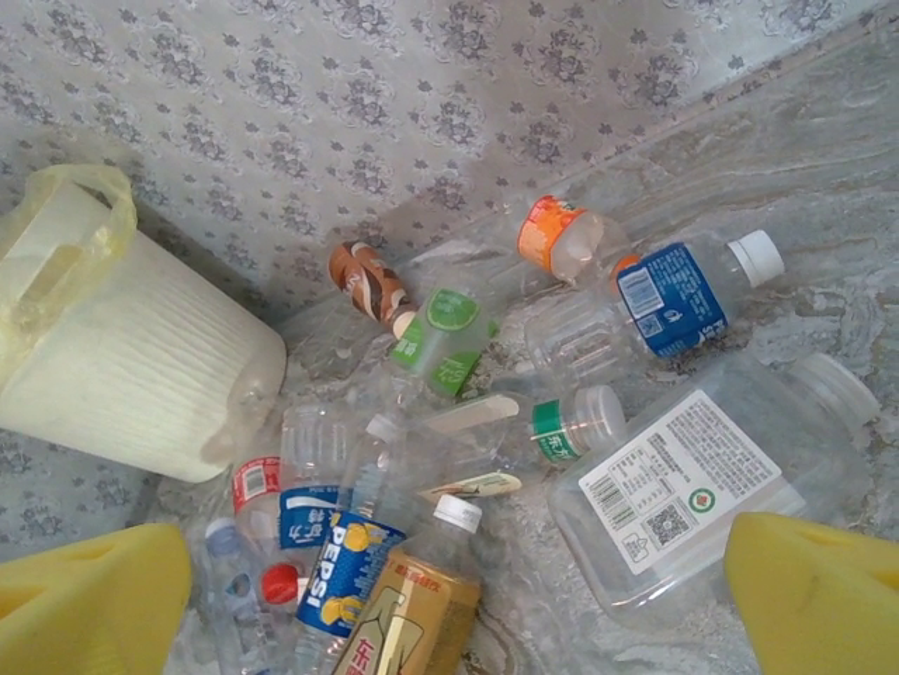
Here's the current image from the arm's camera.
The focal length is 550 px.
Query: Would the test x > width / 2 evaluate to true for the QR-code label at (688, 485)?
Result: yes
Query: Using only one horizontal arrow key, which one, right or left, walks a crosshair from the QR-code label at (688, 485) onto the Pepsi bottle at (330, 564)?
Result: left
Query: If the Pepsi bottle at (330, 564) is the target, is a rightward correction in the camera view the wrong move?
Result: yes
